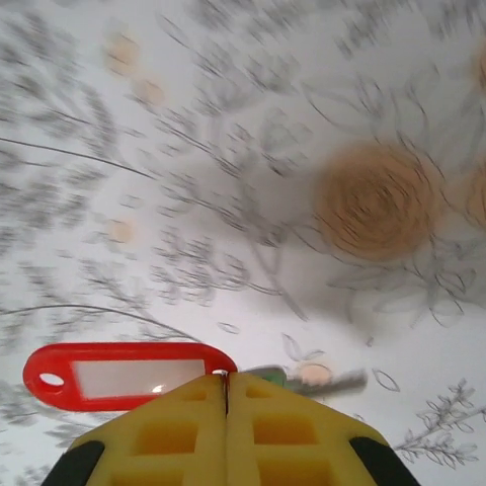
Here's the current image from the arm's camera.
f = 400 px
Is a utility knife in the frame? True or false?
False.
